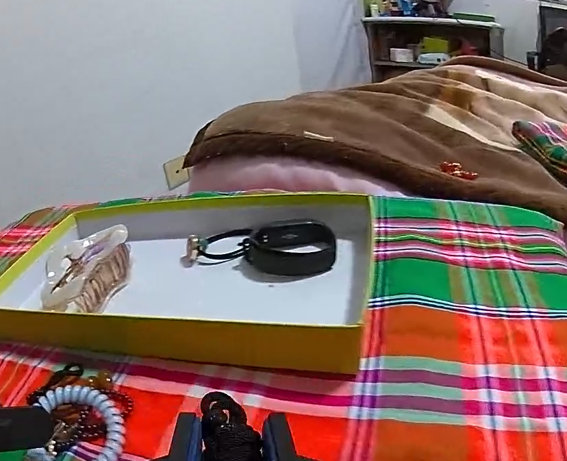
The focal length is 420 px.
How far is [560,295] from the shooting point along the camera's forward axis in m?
0.240

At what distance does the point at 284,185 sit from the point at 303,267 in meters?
0.255

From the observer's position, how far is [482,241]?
308 mm

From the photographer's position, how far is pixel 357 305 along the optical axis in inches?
9.96

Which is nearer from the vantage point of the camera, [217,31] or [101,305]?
[101,305]

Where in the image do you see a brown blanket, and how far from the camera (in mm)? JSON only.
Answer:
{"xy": [471, 129], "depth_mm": 669}

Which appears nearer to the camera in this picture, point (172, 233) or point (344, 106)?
point (172, 233)

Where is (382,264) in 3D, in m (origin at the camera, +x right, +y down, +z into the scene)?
(0.070, 0.022, 0.291)

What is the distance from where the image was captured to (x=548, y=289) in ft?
0.810

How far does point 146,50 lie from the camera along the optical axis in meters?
1.148

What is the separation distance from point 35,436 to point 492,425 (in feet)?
0.675

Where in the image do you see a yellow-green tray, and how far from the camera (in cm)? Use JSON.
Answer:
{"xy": [177, 334], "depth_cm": 21.4}

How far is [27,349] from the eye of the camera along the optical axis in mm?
249

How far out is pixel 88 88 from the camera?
102.3 cm

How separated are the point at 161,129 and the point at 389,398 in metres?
1.214

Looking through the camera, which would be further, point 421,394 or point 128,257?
point 128,257

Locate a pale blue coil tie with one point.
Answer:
[87, 437]

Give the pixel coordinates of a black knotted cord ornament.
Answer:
(228, 444)

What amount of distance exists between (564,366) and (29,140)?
111.1 cm

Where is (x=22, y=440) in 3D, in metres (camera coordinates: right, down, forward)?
(-0.107, 0.082, 0.133)

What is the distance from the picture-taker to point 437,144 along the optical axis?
585 mm
